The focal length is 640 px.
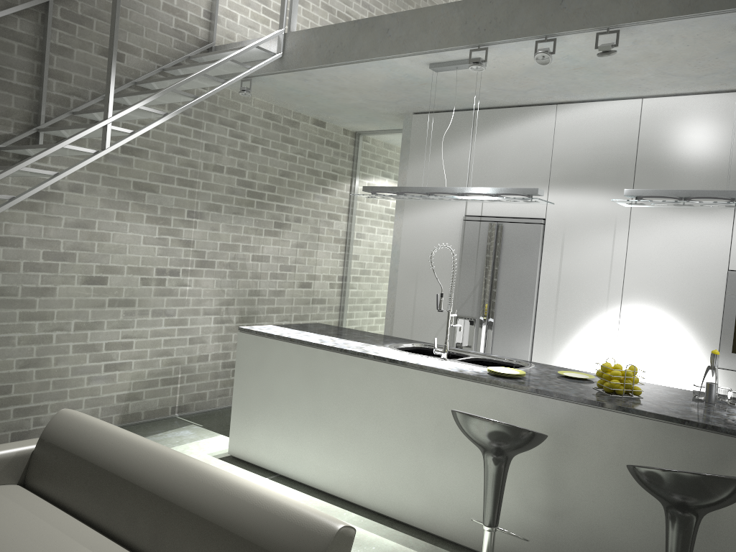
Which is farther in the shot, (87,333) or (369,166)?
(369,166)

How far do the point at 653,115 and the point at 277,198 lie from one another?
352 cm

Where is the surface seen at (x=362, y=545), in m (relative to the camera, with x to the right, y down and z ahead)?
(-0.03, 1.49, 3.52)

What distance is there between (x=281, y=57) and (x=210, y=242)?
1.78 metres

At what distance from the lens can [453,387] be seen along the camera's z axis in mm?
3648

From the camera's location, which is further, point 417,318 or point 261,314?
point 261,314

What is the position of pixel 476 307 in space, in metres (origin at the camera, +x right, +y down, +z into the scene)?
(0.96, 0.28, 5.63)

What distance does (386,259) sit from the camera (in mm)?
7065

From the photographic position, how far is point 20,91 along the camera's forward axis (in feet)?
14.4

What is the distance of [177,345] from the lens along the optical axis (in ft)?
18.5

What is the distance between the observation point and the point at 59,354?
4.80 meters

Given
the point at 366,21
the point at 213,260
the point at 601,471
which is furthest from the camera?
the point at 213,260

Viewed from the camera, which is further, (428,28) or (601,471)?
(428,28)

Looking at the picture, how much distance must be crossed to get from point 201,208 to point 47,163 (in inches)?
55.6

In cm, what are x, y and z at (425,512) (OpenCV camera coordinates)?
(34, 138, 374)

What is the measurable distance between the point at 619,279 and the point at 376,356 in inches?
86.1

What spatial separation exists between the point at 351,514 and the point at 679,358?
8.70ft

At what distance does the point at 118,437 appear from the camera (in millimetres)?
2806

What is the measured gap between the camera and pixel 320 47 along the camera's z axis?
4.86 m

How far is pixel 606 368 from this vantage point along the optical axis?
3.42 meters

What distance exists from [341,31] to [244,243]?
7.55 ft

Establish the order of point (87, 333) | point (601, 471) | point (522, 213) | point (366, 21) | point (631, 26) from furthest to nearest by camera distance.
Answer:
1. point (522, 213)
2. point (87, 333)
3. point (366, 21)
4. point (631, 26)
5. point (601, 471)

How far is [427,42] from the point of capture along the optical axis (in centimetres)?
429
